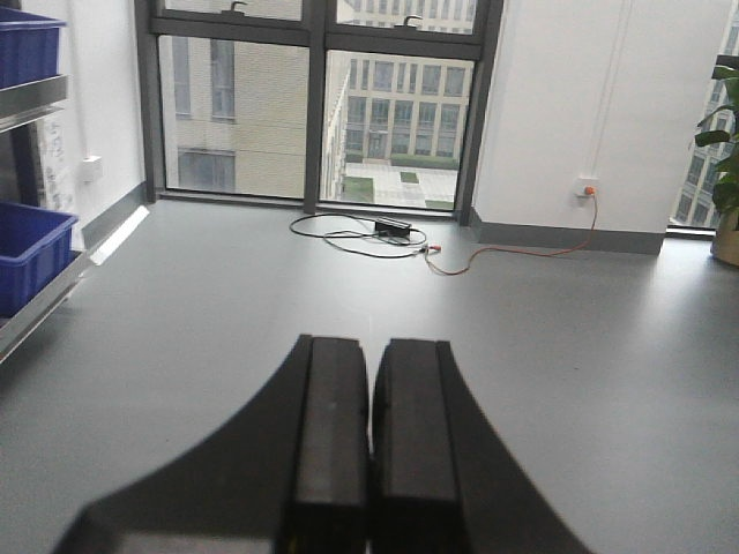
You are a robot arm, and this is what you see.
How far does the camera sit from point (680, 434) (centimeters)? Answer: 150.6 cm
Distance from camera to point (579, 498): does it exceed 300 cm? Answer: No
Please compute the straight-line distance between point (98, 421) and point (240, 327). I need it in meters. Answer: 0.537 m
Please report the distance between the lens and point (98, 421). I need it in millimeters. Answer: 1380 mm
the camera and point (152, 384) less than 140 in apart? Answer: Yes
